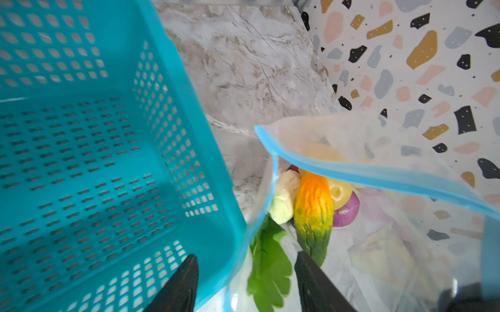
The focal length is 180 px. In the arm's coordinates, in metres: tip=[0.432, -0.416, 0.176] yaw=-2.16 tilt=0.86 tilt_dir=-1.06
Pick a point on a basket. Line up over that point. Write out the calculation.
Basket: pixel (81, 161)
Where the gripper would land: (197, 242)
Offset right in the image: about -0.121 m
Offset up in the image: about 0.080 m
Image right, in the arm's axes = (cos(yaw), sin(yaw)) = (cos(-2.16), sin(-2.16)) = (-0.556, -0.831)
Image up, in the arm's axes = (-sin(yaw), cos(yaw)) = (0.831, -0.556)
Move = offset right * image right + offset up * image up = -0.121 * (-0.556, -0.831) + 0.080 * (0.831, -0.556) = (0.134, 0.056) m
Goal = tip + move = (0.432, -0.416) + (0.134, 0.056) = (0.566, -0.360) m
Length of the move = sqrt(0.134^2 + 0.056^2) = 0.145 m
Lined up already (within 0.02 m)? 0.145 >= 0.02, so no
